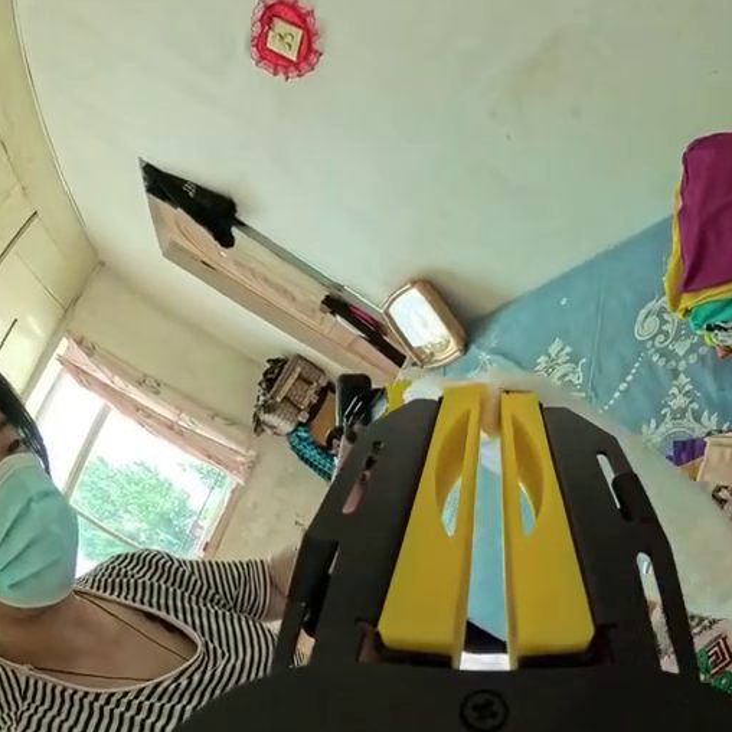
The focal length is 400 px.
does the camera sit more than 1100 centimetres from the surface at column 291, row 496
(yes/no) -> no
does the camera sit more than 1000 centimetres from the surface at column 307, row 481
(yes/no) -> no
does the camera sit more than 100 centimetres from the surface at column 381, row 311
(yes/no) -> yes
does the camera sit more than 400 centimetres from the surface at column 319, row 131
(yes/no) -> no
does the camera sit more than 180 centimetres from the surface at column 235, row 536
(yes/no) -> yes
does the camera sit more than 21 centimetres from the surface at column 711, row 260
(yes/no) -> yes
